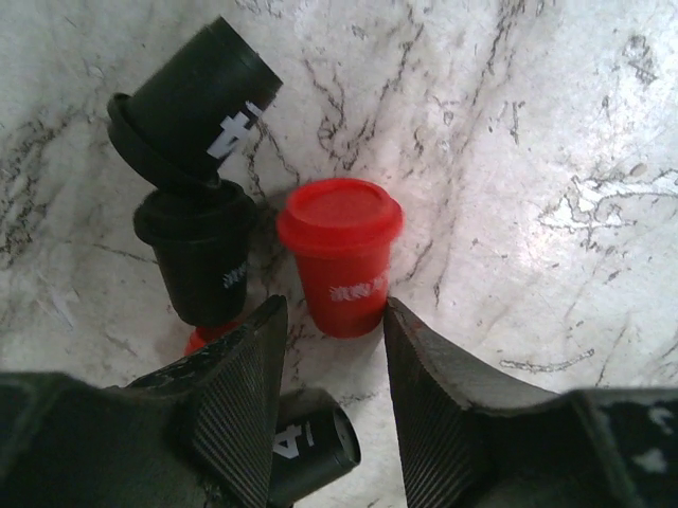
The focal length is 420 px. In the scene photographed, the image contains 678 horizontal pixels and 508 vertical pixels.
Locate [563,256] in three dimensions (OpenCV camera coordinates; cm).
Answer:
(7.3, 0.0, 13.5)

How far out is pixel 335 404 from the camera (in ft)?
0.556

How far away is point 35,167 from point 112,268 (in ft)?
0.146

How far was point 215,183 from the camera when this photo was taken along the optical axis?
0.118 metres

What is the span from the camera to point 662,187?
12.3cm

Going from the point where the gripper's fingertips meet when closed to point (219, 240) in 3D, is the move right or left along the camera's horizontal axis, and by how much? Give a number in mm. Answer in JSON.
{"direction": "left", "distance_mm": 27}

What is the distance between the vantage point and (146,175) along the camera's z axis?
110mm

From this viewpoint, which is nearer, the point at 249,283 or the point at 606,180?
the point at 606,180

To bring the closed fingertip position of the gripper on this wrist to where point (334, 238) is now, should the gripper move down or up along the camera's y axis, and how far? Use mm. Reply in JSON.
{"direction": "up", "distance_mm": 23}

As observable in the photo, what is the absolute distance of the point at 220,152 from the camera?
0.112 metres

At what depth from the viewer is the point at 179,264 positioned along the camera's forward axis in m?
0.120

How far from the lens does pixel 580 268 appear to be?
136mm

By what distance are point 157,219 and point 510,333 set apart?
0.123 metres

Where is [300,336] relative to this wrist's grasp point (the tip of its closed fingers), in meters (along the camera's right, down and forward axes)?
(-0.009, 0.013, 0.011)

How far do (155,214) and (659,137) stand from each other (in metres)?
0.144

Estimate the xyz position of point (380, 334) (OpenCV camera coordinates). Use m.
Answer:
(0.016, 0.030, 0.156)

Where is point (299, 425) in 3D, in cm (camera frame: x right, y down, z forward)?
(-1.5, 6.6, 15.9)

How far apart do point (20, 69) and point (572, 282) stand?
7.75 inches

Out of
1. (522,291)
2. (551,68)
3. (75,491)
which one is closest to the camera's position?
(75,491)

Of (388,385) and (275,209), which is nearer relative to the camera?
(275,209)

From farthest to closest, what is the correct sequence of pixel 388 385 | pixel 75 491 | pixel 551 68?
pixel 388 385
pixel 551 68
pixel 75 491

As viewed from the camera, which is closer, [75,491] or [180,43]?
[75,491]

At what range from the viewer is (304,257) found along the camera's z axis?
12.2 centimetres

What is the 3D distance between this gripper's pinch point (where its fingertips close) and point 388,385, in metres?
0.045

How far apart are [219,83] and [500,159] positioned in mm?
84

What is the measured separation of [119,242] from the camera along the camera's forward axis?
0.514 ft

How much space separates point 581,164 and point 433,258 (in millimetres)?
53
